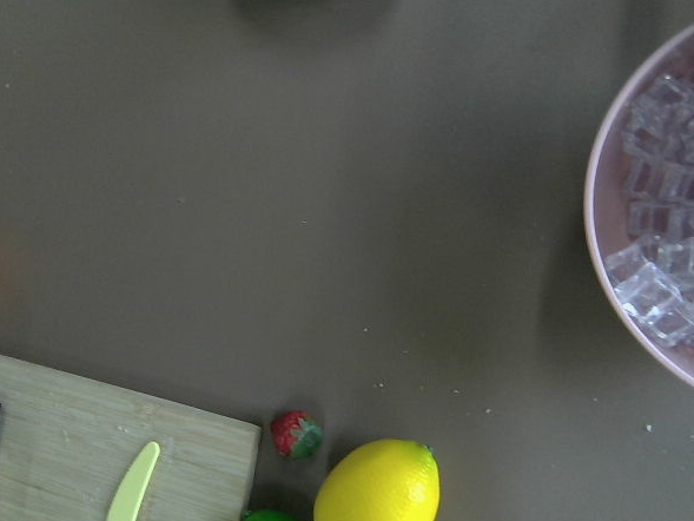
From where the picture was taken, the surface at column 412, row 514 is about 31.8 centimetres away.
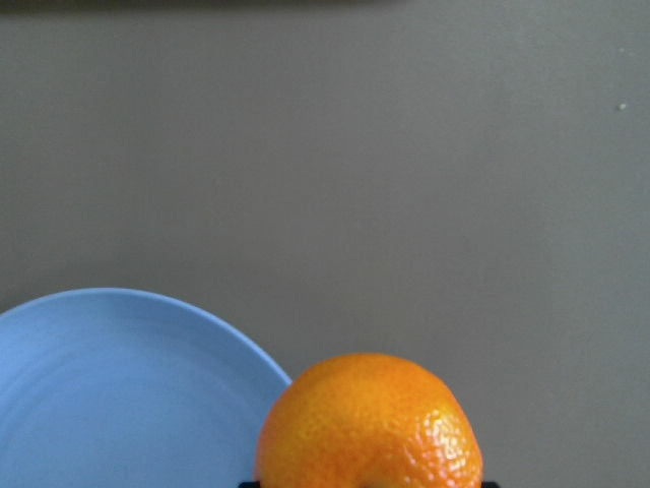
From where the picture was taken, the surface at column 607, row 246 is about 22.2 centimetres away.
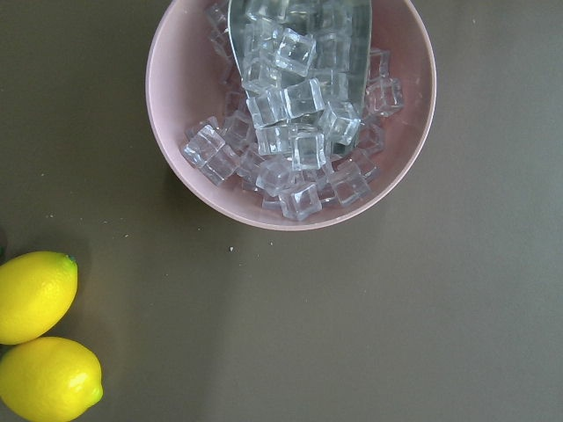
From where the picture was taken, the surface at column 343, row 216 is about 27.8 centimetres away.
